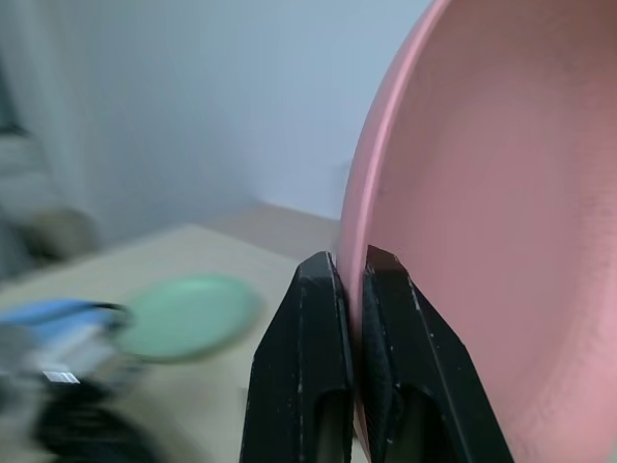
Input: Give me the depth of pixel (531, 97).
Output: 147 mm
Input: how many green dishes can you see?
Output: just one
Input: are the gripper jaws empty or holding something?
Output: holding something
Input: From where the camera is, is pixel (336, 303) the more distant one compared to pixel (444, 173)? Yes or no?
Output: no
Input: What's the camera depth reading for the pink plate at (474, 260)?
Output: 137 mm
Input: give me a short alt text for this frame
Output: A black gripper holds a pink plate by its rim, with a green plate blurred on the table behind.
